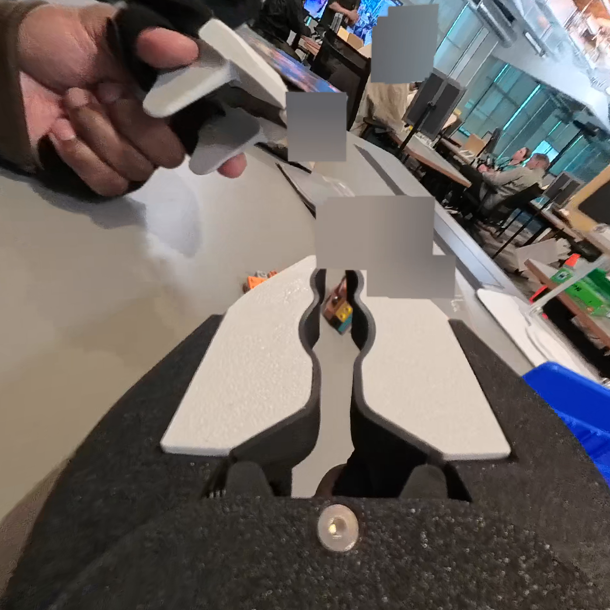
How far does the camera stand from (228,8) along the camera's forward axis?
0.246 m

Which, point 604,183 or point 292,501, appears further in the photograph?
point 604,183

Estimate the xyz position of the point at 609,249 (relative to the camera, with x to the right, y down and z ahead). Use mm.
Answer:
(421, -77, 442)

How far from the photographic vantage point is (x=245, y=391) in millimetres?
77

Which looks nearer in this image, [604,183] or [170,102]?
[170,102]

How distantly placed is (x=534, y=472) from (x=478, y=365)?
0.99 inches

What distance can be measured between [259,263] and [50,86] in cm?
16.2

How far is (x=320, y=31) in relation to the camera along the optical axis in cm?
377.7

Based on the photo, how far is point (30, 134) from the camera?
20.9 cm

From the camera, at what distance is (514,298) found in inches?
21.87

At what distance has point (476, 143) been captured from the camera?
440.8 cm

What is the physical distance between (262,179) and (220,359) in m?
0.356

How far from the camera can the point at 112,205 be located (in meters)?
0.253

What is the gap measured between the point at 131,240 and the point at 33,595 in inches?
8.54

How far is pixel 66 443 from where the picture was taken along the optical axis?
5.89 inches

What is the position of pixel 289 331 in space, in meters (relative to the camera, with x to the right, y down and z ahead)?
(-0.003, 0.006, 0.092)

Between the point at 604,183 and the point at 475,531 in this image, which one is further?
the point at 604,183
